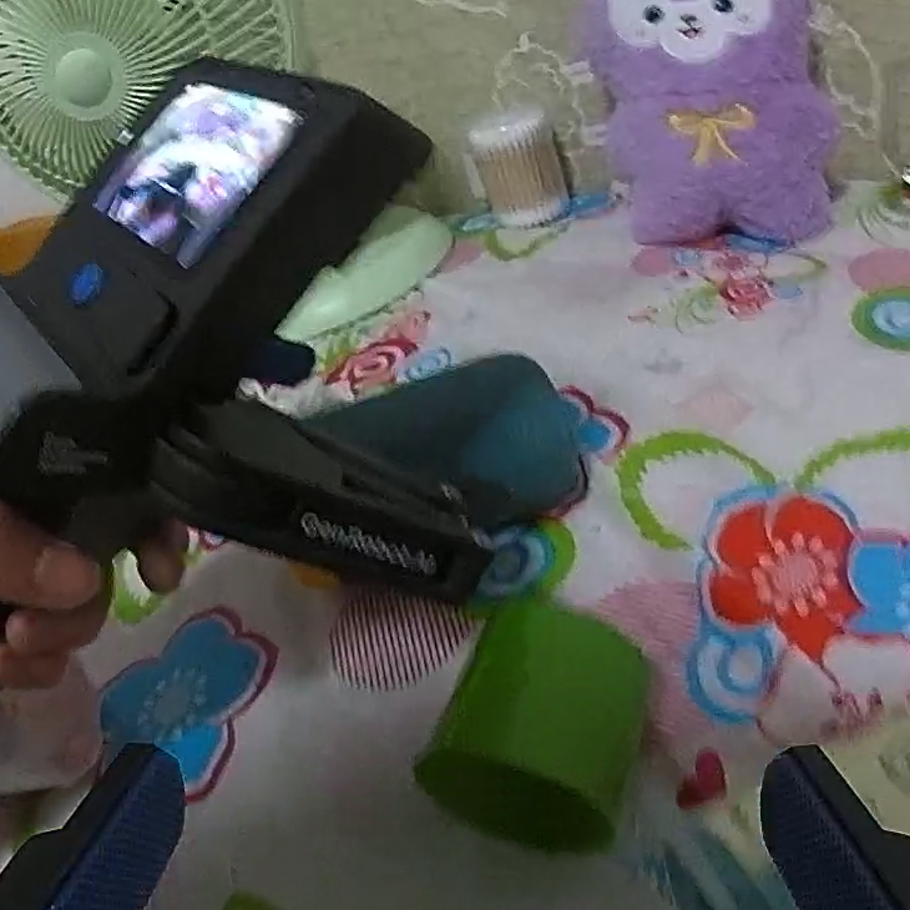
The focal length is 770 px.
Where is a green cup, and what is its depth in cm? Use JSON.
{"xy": [539, 732], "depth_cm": 16.8}
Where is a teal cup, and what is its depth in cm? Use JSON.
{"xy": [495, 439], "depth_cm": 26.3}
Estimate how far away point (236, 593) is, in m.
0.311
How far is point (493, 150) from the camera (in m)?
0.461
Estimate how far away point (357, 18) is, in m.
0.457
